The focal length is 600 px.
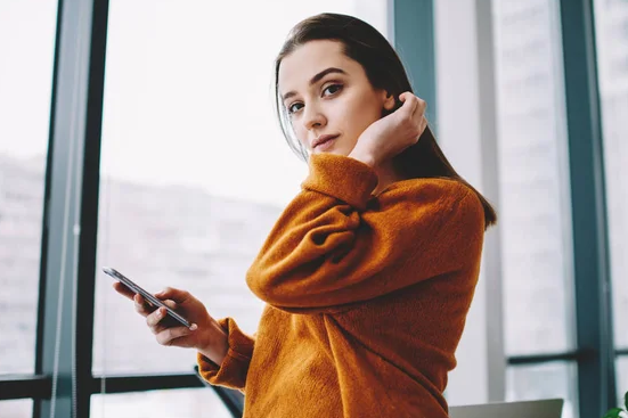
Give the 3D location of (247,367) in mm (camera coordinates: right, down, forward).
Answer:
(-112, 268, 1019)

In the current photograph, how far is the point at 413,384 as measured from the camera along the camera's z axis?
0.77 m

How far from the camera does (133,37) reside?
161 cm

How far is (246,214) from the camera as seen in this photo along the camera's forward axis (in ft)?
5.87

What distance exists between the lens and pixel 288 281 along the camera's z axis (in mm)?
772

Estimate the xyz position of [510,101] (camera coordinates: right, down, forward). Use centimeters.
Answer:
(89, -48, 273)

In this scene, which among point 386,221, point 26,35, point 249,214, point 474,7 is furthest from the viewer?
point 474,7

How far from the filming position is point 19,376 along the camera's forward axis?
4.62 feet

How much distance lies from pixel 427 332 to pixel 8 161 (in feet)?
3.68

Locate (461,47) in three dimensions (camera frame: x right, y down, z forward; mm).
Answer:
(533, -586, 2187)

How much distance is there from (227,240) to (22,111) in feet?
2.07

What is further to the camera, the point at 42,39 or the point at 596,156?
the point at 596,156

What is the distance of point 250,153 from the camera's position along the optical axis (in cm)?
178

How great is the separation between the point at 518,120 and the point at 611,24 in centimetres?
94

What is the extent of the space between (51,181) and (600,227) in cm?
249

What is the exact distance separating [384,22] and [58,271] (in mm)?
1462

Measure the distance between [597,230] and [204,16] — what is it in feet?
7.08

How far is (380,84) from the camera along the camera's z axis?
99cm

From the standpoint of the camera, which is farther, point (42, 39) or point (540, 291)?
point (540, 291)

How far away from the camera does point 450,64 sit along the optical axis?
7.20 feet

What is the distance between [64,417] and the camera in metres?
1.42

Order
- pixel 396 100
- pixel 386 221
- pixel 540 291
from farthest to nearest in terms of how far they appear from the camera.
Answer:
pixel 540 291
pixel 396 100
pixel 386 221
